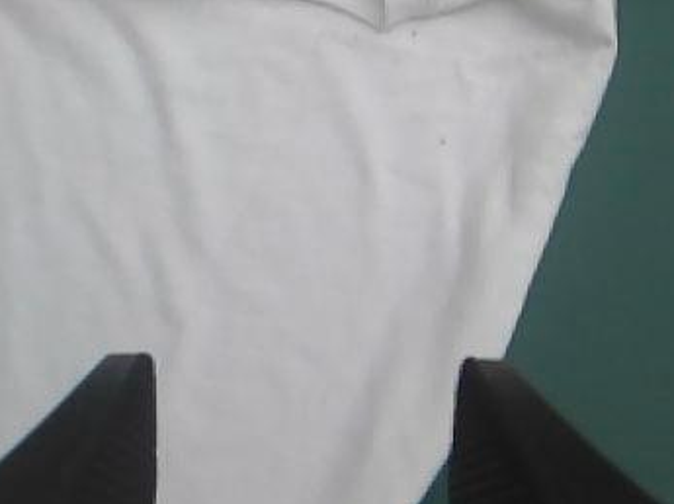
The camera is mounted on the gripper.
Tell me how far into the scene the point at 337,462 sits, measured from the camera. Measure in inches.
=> 15.5 in.
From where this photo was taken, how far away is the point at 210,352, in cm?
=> 40.2 cm.
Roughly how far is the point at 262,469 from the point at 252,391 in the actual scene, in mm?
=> 31 mm.
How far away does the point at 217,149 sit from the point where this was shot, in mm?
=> 422 mm.
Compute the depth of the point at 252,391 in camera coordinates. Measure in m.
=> 0.399 m.
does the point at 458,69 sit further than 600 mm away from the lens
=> No.
